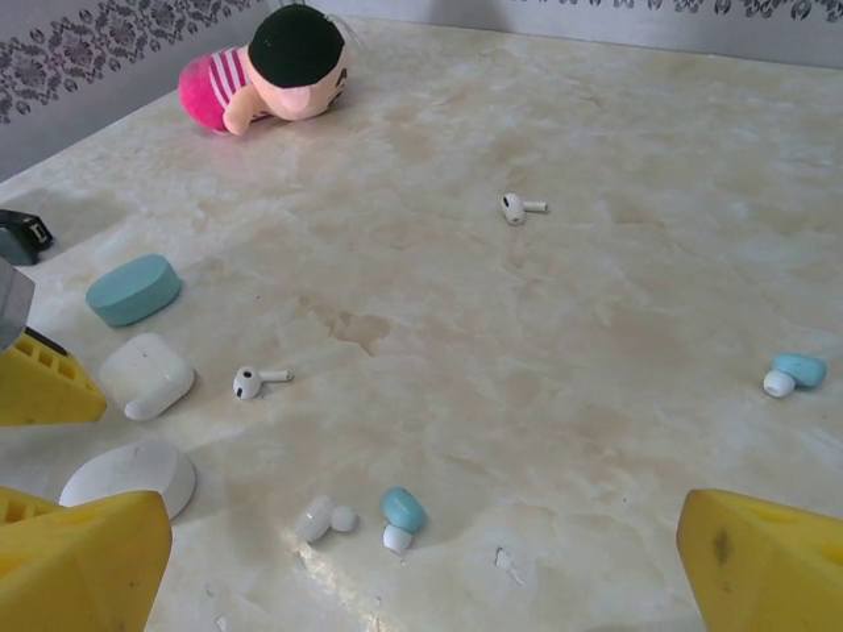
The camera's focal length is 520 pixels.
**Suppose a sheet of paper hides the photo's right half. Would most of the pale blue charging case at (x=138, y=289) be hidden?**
No.

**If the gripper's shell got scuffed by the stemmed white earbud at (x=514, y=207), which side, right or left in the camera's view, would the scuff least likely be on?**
Left.

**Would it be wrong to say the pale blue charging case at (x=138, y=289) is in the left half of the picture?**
No.

